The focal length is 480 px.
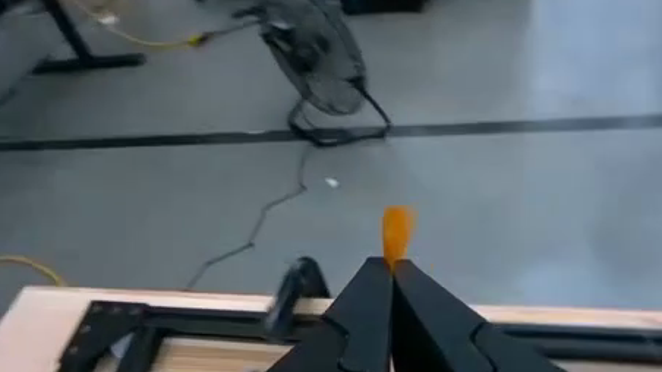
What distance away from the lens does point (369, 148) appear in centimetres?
189.2

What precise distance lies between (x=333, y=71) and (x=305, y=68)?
152 mm

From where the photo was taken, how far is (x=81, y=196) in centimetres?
202.0

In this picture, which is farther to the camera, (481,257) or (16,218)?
(16,218)

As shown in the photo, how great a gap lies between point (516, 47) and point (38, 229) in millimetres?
2219

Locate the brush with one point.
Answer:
(397, 229)

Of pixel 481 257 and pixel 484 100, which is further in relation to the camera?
pixel 484 100

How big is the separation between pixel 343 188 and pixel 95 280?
935 millimetres

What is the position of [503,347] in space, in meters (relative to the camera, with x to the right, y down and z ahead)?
(0.024, 0.022, 0.064)

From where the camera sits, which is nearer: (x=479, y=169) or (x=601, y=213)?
(x=601, y=213)

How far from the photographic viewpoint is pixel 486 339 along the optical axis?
6.7 centimetres

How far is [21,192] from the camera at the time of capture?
6.978 ft

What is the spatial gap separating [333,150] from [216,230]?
1.843ft

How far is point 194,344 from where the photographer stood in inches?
15.95

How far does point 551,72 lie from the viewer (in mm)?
2029

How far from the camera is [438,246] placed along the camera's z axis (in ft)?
4.879

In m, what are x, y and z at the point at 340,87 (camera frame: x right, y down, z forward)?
(0.036, -0.363, 1.765)

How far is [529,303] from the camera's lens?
1288 mm

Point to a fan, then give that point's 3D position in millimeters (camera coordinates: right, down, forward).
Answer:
[324, 60], at (-23, -459, 1765)
